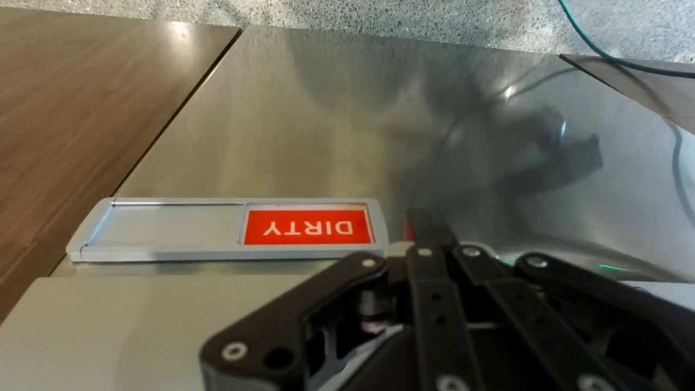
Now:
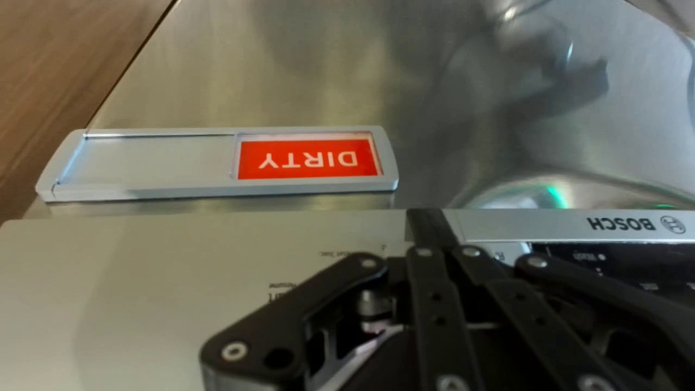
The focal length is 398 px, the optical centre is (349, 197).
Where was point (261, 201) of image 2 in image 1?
[264, 265]
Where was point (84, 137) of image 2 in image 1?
[112, 204]
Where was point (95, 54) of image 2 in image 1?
[126, 130]
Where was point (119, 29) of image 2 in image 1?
[148, 108]
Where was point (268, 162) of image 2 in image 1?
[272, 229]
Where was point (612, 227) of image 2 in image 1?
hidden
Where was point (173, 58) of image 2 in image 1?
[194, 135]
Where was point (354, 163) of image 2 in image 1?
[349, 231]
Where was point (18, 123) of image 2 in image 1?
[53, 190]
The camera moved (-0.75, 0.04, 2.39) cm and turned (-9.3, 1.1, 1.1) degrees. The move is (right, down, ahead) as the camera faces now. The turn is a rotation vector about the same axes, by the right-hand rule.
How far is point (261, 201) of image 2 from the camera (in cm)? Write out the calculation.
Match in image 1: (264, 265)
Lens distortion: small
Without the rotation = (264, 265) rotated by (9.3, -1.1, -1.1) degrees = (258, 202)
Disparity in x = 258 − 261 = -3 px, too small to triangulate
Depth by eye ≈ 20.5 cm
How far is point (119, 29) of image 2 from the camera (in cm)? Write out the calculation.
Match in image 1: (148, 108)
Lens distortion: small
Without the rotation = (148, 108) rotated by (9.3, -1.1, -1.1) degrees = (125, 40)
Disparity in y = 40 − 29 = 11 px
Pixels from centre = 40 − 197 = -157 px
Depth = (focal length × move down − pixels from centre × move ahead) ÷ disparity = (398 × 0.04 − (-157) × 2.39) ÷ 11 = (15.92 − (-375.23)) ÷ 11 = 391.15 ÷ 11 = 35.6 cm
